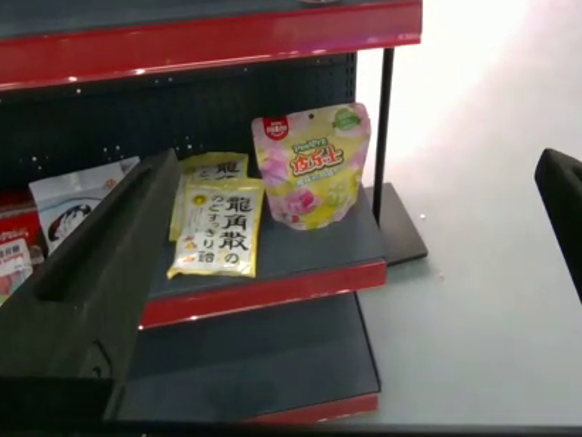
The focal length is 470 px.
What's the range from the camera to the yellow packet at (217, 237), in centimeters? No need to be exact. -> 73 cm
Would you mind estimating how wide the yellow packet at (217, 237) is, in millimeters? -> 119 mm
